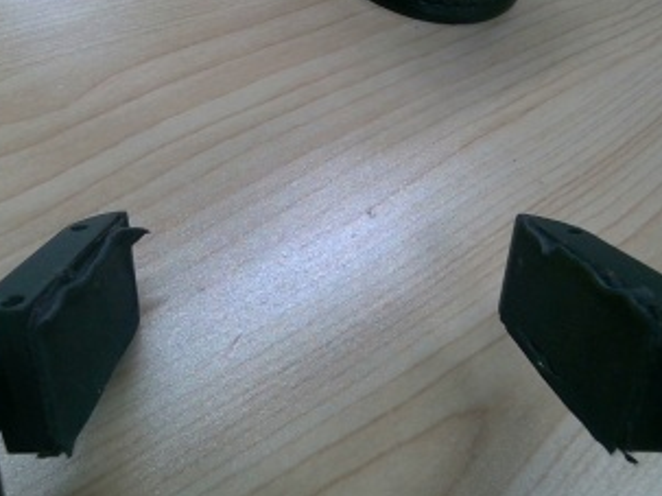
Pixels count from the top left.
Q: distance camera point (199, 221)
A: 11.6 centimetres
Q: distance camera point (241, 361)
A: 10.3 centimetres
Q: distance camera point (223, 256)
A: 11.3 centimetres
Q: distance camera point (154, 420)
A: 9.3 centimetres
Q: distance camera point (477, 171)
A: 14.5 centimetres
